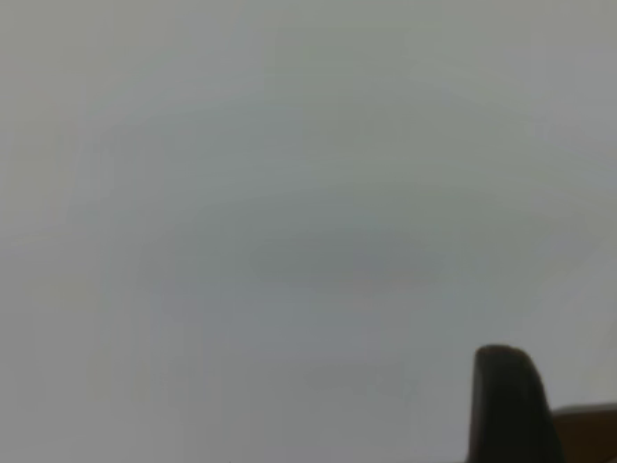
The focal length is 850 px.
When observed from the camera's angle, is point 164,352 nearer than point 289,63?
Yes

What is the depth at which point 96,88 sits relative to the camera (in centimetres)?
56.8

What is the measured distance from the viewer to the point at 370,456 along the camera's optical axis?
0.466 meters

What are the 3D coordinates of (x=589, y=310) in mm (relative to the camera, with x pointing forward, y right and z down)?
(486, 163, 46)

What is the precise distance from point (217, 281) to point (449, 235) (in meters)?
0.142

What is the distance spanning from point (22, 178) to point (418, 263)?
252 mm

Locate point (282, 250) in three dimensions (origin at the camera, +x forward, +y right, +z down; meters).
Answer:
(0.515, -0.015, 0.012)

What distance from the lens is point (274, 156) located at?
1.770ft

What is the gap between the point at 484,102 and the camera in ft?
1.784

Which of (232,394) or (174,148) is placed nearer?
(232,394)

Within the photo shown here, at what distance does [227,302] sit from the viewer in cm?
50.5

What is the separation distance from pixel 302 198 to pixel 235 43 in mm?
124

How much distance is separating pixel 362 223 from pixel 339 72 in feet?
0.358

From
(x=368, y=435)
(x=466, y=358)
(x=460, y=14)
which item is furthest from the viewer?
(x=460, y=14)

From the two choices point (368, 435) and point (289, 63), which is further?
point (289, 63)

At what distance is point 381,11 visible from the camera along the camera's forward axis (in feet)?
1.890

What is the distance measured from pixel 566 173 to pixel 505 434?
17.65 inches

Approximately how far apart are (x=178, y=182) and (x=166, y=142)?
0.030 m

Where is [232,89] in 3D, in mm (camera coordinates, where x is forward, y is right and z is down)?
(561, -50, -93)

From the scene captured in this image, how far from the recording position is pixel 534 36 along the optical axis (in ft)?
1.838

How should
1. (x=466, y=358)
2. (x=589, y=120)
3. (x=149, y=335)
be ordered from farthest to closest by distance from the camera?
(x=589, y=120) → (x=149, y=335) → (x=466, y=358)

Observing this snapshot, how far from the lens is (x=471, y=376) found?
0.370 ft

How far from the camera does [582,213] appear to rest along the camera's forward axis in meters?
0.510
